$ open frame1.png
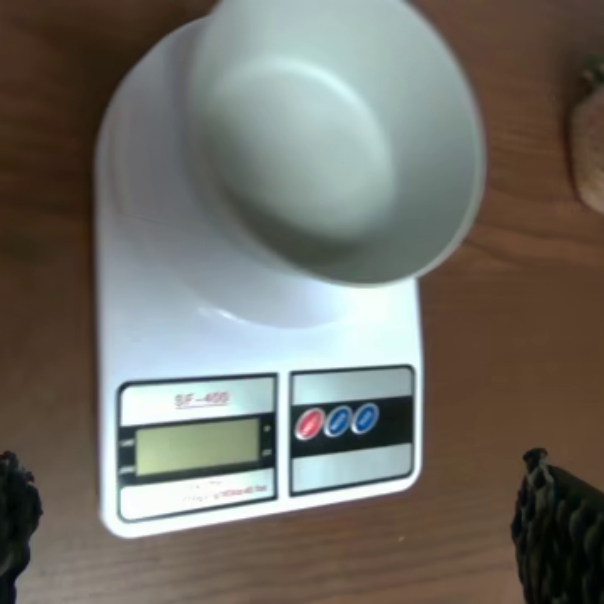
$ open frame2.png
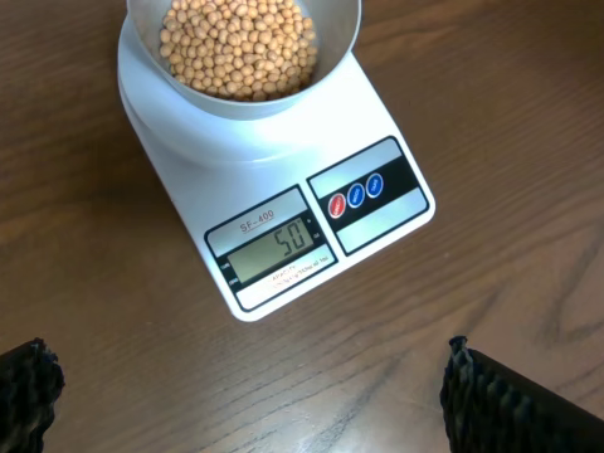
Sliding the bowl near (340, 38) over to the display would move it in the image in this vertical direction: down.
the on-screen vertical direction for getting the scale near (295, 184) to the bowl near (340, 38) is up
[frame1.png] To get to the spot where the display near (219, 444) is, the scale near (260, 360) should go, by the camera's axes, 1.7 centimetres left, 3.4 centimetres down and 0.8 centimetres back.
